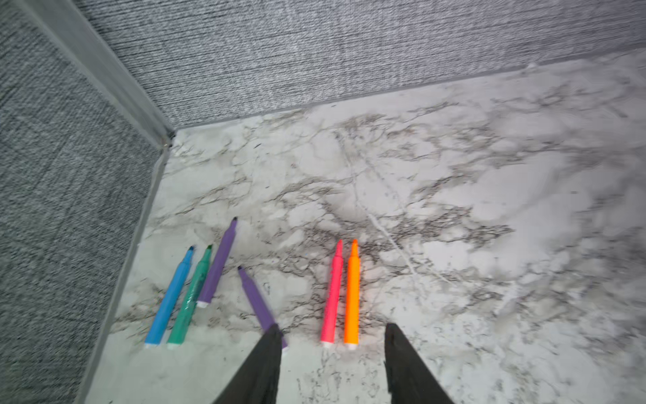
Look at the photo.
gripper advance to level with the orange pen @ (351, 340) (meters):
0.10
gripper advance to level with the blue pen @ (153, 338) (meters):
0.11
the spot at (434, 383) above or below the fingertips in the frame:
below
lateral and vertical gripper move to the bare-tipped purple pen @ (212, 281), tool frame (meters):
left: 0.16; down: 0.13
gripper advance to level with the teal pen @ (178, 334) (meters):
0.12
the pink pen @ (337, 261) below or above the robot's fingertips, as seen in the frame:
above
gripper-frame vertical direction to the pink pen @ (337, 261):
down
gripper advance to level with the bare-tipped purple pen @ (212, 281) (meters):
0.16
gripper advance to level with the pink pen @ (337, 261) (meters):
0.17
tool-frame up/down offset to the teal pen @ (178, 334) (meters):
down: 0.16
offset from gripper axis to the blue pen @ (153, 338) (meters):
left: 0.21; down: 0.17
